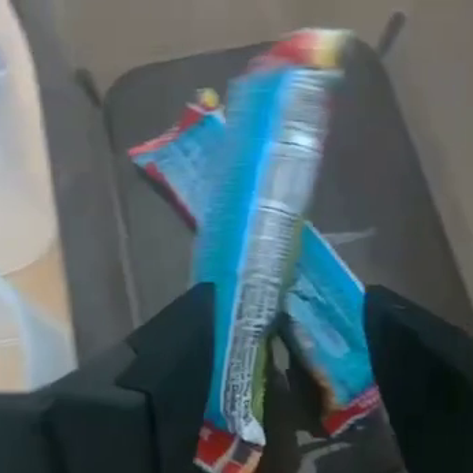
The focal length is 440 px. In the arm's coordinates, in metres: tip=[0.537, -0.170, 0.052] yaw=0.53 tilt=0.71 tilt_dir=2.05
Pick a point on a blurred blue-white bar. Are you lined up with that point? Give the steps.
Blurred blue-white bar: at (268, 230)
Spot straight below the gripper: (275, 338)
Gap right in the image ≈ -0.006 m
Gap up in the image ≈ 0.021 m
Image right, in the arm's axes = (cos(yaw), sin(yaw)) = (cos(0.53), sin(0.53)) = (0.863, 0.506)
Image up, in the arm's axes = (-sin(yaw), cos(yaw)) = (-0.506, 0.863)
Move = gap right × image right + gap up × image up = -0.006 × (0.863, 0.506) + 0.021 × (-0.506, 0.863) = (-0.016, 0.015) m
New position = tip + move = (0.537, -0.170) + (-0.016, 0.015) = (0.521, -0.155) m
Distance to move = √((-0.016)² + 0.015²) = 0.022 m
Lined up (within 0.02 m)? 0.022 ≥ 0.02, so no
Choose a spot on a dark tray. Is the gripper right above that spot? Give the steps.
Dark tray: at (377, 189)
Spot straight below the gripper: (275, 338)
Gap right in the image ≈ 0.044 m
Gap up in the image ≈ 0.062 m
Image right, in the arm's axes = (cos(yaw), sin(yaw)) = (cos(0.53), sin(0.53)) = (0.863, 0.506)
Image up, in the arm's axes = (-sin(yaw), cos(yaw)) = (-0.506, 0.863)
Move = gap right × image right + gap up × image up = 0.044 × (0.863, 0.506) + 0.062 × (-0.506, 0.863) = (0.007, 0.076) m
New position = tip + move = (0.537, -0.170) + (0.007, 0.076) = (0.544, -0.094) m
Distance to move = √(0.007² + 0.076²) = 0.076 m
Lined up (within 0.02 m)? 0.076 ≥ 0.02, so no
